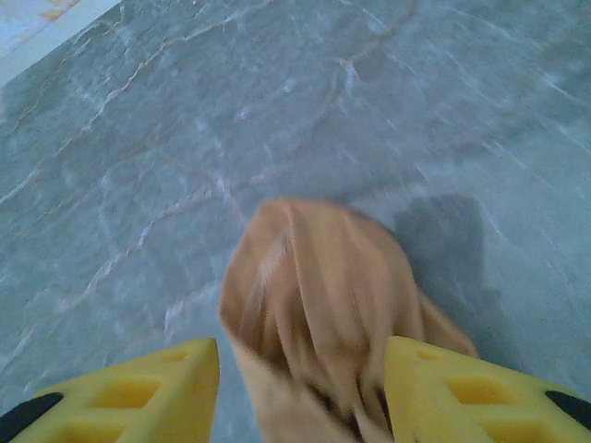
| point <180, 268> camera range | 158 mm. |
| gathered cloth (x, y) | <314, 286> |
